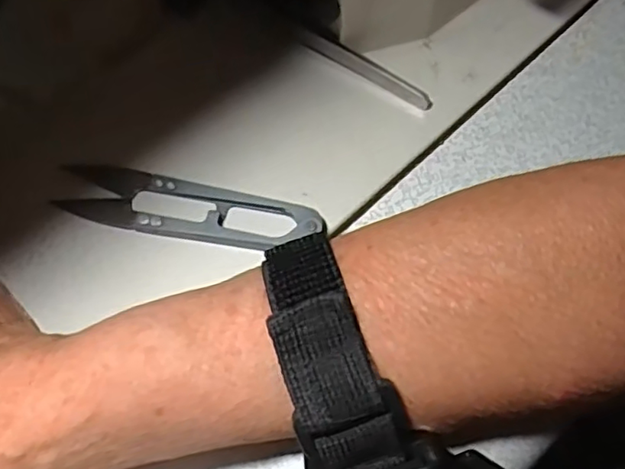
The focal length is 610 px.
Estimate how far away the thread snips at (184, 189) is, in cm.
22.8
